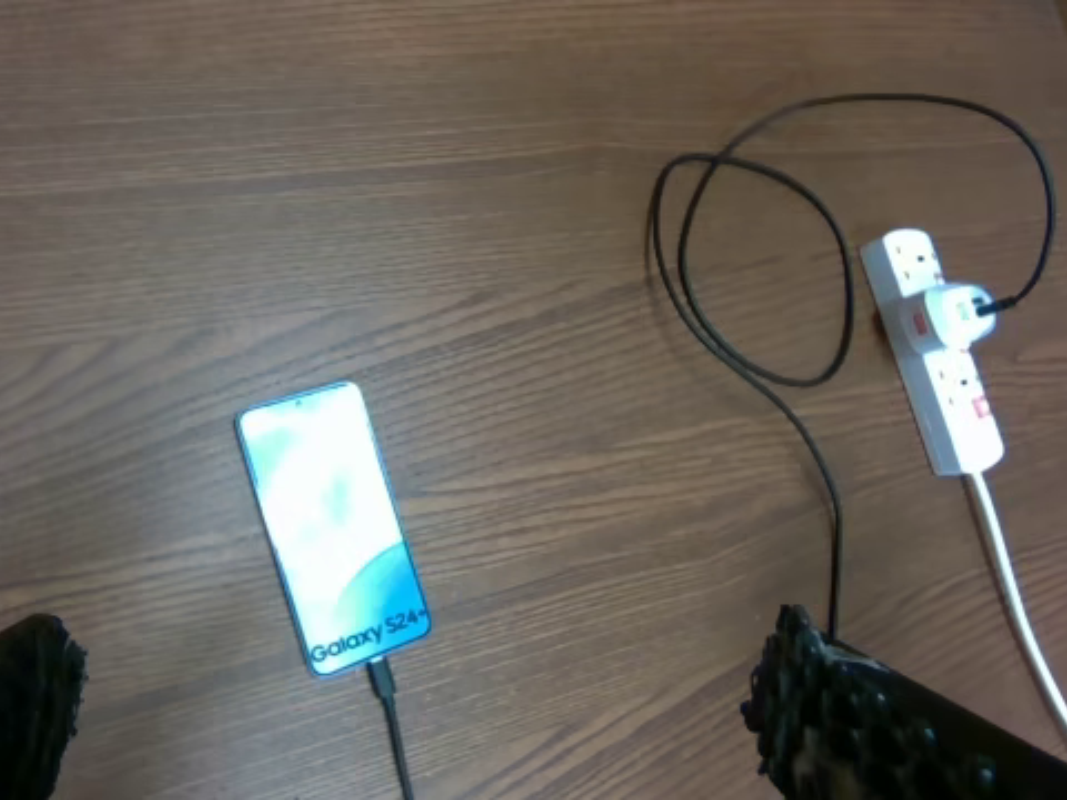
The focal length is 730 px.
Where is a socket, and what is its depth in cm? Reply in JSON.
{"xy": [956, 425], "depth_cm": 57.8}
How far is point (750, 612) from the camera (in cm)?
51.1
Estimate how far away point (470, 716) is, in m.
0.43
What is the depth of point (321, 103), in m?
0.48
